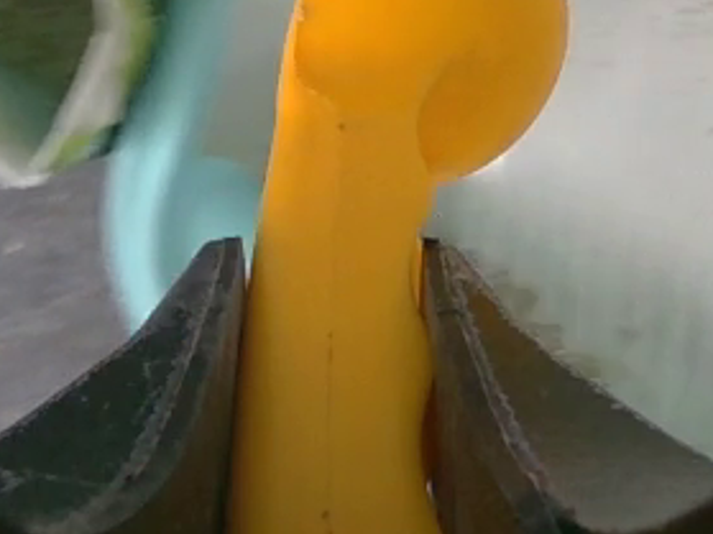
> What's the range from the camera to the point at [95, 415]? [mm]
92
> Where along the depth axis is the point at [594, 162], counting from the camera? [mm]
428
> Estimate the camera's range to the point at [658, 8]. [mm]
405
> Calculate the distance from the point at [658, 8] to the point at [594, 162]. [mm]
64
